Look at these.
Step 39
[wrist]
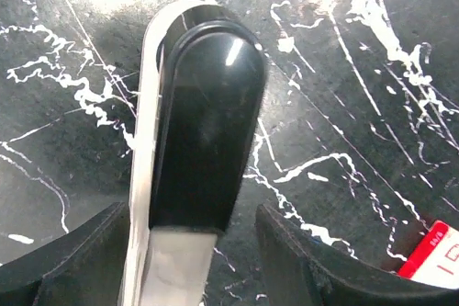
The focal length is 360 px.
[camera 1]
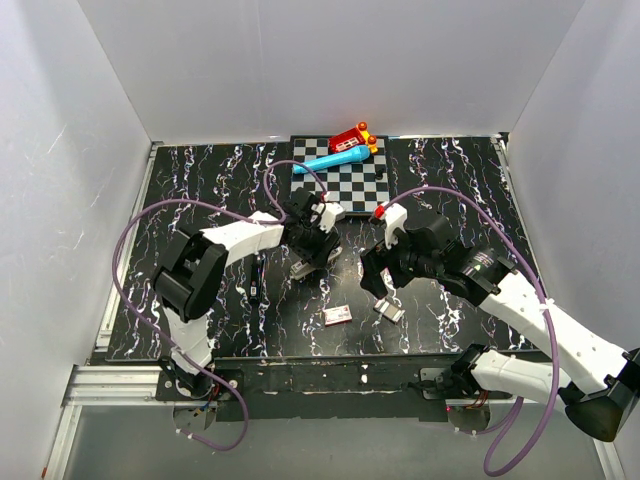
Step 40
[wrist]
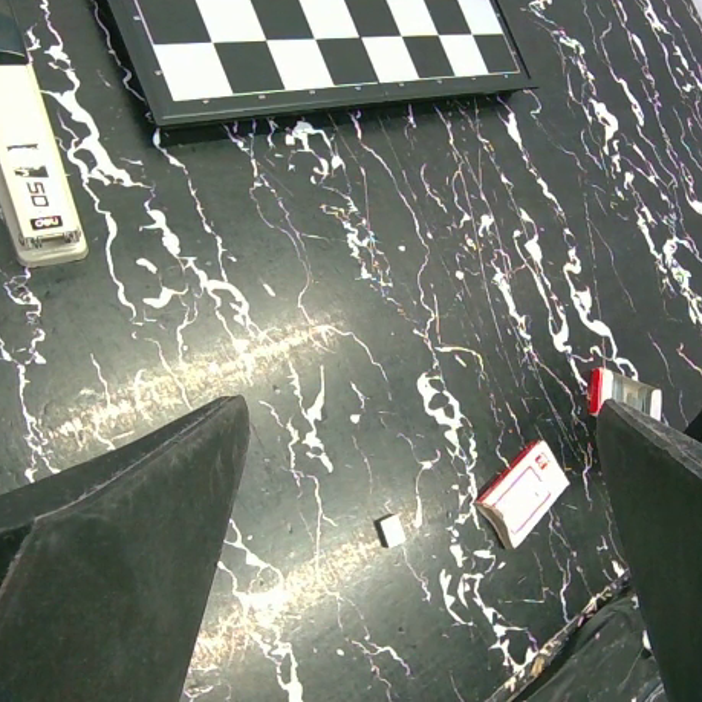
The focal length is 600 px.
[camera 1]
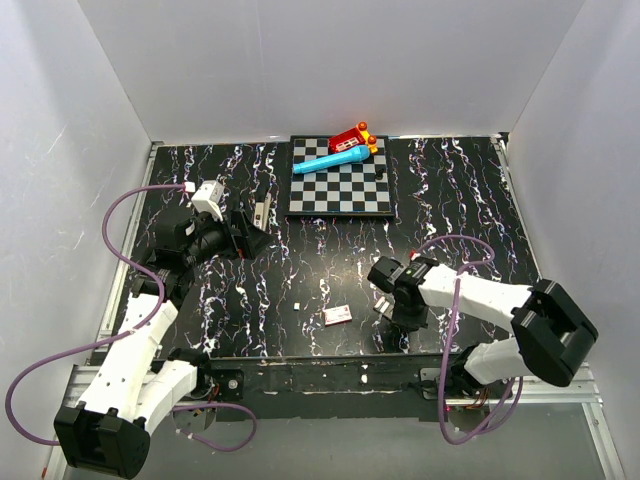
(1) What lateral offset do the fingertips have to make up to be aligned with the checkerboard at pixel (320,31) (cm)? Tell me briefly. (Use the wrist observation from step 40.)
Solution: Best guess: 7.4 centimetres left.
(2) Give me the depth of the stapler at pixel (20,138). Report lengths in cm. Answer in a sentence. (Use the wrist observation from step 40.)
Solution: It's 27.9 centimetres away.
